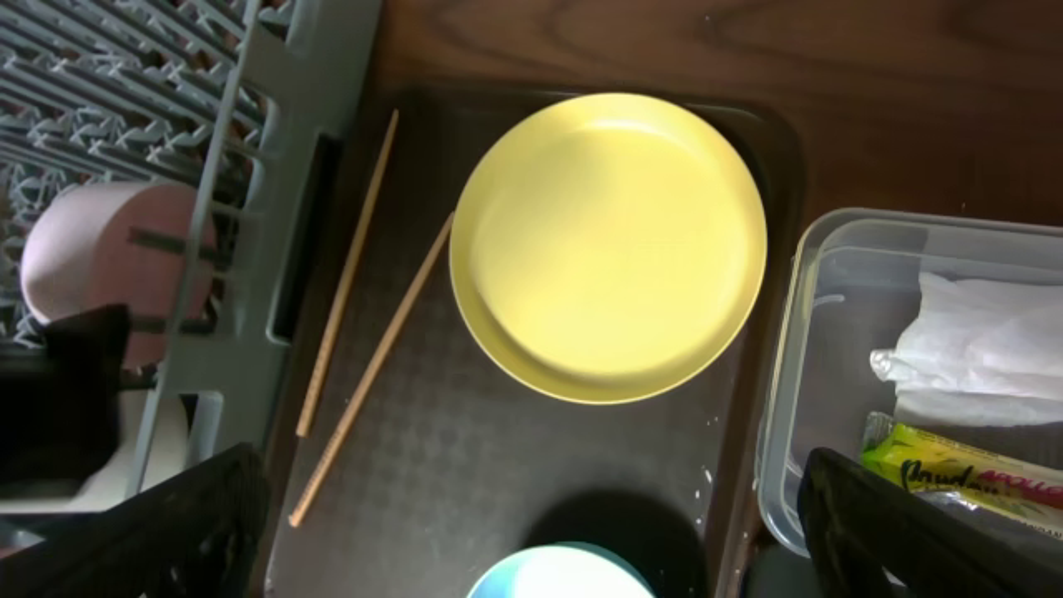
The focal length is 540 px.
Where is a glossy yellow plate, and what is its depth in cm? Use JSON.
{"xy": [610, 238], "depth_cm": 33.5}
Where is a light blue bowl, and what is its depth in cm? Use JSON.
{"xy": [570, 570], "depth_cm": 30.2}
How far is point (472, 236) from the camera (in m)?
0.36
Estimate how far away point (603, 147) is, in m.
0.34
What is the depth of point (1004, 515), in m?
0.25
